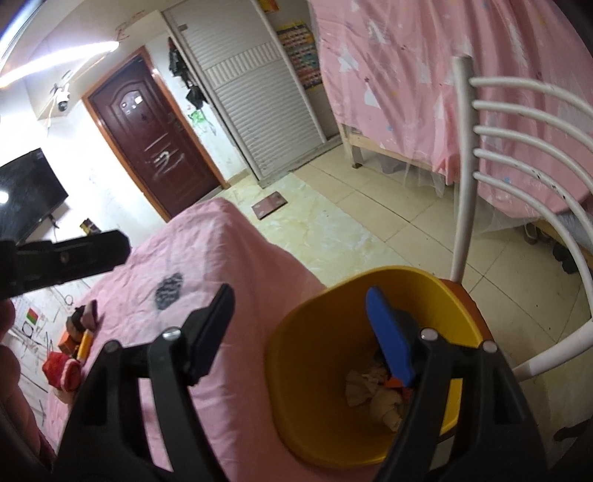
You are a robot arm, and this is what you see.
Check: point <245, 168> nearer than 4 meters to camera? (Y/N)

Y

So how far away from us is point <377, 147> in this picture (m)? Tell me briefly.

Looks like 1.30 meters.

From the viewpoint of this shot, is point <397, 349> under 0.054 meters away? (Y/N)

N

Quick one: depth of point <355, 197> (m)? Tell me briefly.

1.46 meters or so.

How long would a straight line from point <397, 349> to point <230, 237> be (m)? Tell me briefly.

Around 0.23 meters.

Has point <404, 345> got more than 0.2 meters of space between it and the camera? (Y/N)

N

depth of point <131, 150>
I need it in m. Tell me briefly.

Maybe 1.92 meters.

